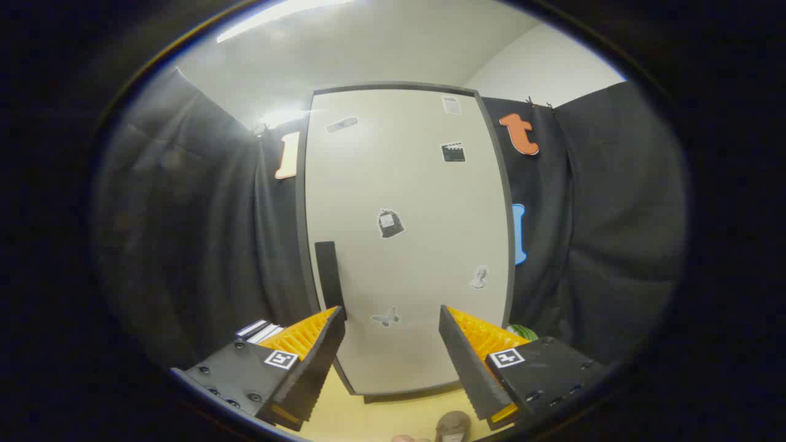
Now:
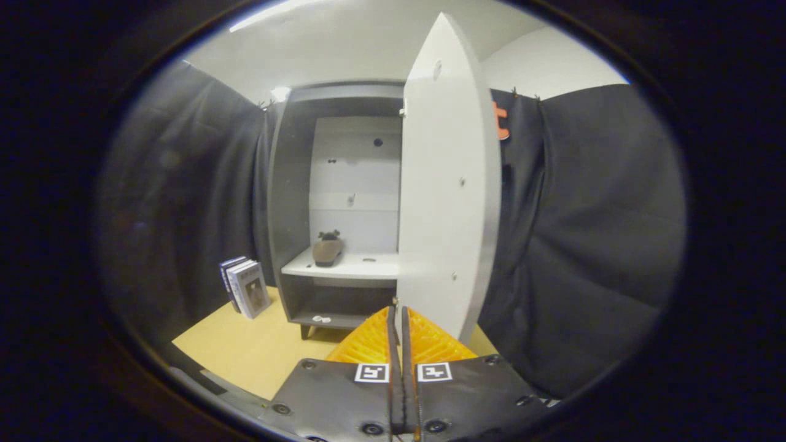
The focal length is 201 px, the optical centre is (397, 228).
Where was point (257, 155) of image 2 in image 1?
[259, 196]
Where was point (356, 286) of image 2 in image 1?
hidden
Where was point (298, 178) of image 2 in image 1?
hidden
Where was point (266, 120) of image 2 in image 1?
[262, 158]
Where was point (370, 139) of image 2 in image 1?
hidden
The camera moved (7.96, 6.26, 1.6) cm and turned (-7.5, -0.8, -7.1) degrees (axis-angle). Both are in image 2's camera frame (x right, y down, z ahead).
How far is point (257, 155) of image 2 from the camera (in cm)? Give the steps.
Same point in image 1: (259, 196)
Lens distortion: too large to triangulate
Depth ≈ 84.5 cm
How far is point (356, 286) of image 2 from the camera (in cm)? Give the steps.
Same point in image 1: hidden, so can't triangulate
Depth ≈ 78.2 cm
